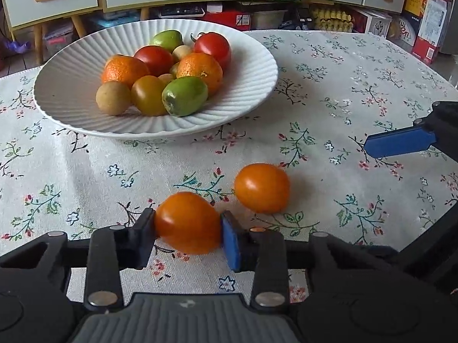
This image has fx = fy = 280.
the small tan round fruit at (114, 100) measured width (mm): 26
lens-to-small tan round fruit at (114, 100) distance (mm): 197
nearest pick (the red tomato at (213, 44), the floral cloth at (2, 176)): floral cloth
